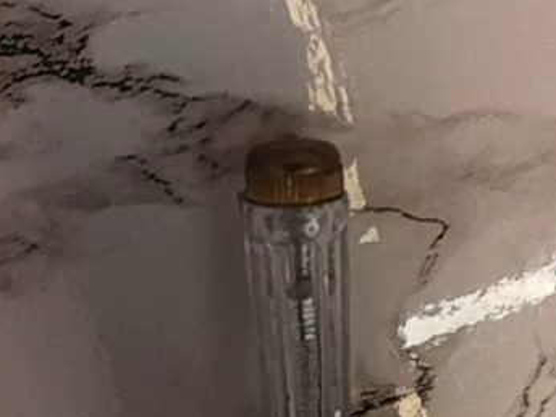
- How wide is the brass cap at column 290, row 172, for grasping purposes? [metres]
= 0.013
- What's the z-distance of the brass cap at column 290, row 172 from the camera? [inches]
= 3.0
